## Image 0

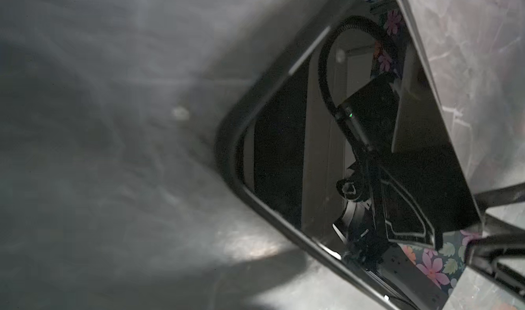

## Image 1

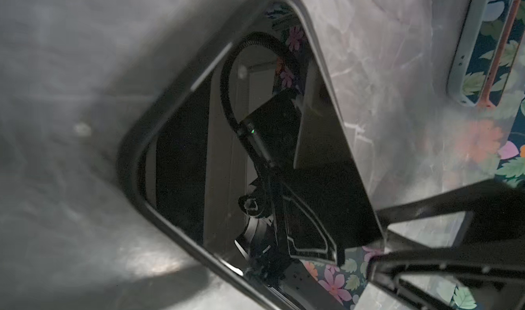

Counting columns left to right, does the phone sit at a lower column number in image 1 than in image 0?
yes

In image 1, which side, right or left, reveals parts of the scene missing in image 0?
right

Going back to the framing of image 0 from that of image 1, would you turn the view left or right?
left

